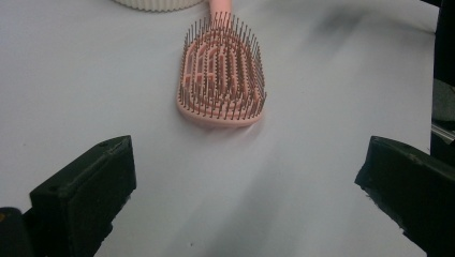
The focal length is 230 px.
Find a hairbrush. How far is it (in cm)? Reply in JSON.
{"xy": [221, 94], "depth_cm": 18.6}
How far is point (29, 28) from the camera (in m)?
0.224
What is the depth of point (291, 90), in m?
0.226
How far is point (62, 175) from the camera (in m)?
0.061
